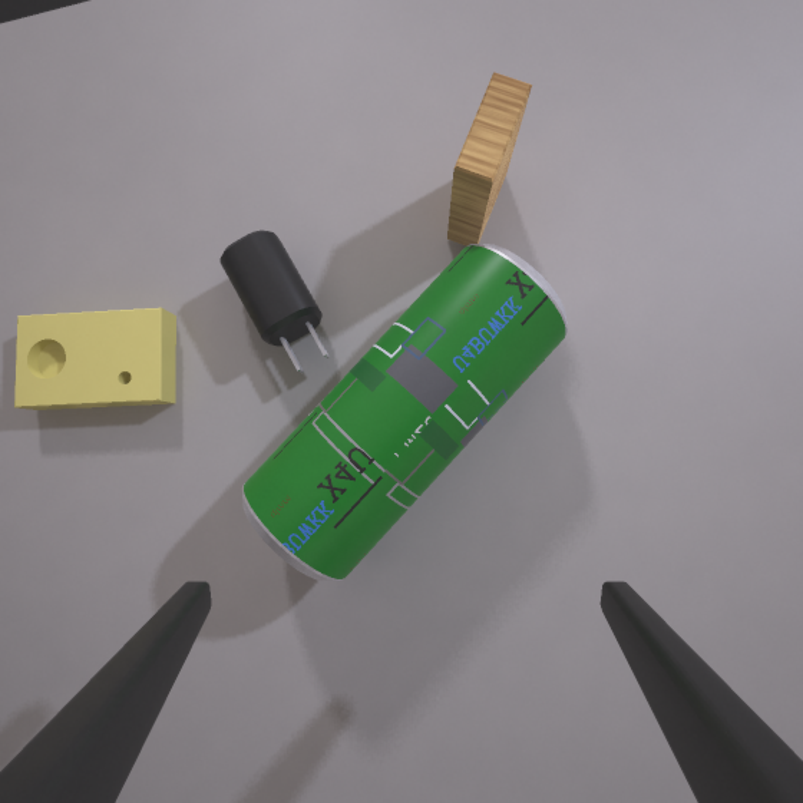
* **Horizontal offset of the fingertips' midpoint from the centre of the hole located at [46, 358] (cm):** 18
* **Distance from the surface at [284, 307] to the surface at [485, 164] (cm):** 9
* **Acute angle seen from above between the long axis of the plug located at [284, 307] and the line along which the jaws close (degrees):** 60
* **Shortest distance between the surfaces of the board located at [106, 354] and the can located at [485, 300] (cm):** 6
